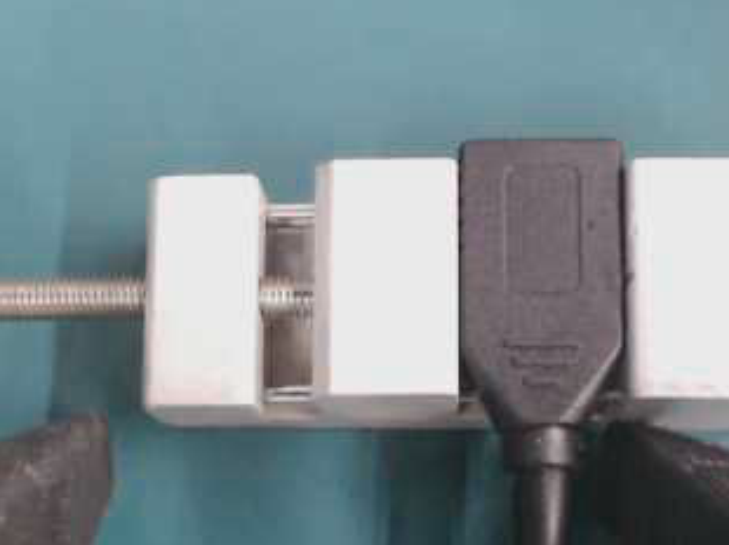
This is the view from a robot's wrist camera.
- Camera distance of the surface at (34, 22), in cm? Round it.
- 18 cm
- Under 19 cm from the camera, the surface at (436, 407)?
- yes
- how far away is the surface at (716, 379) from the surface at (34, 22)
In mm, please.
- 94 mm
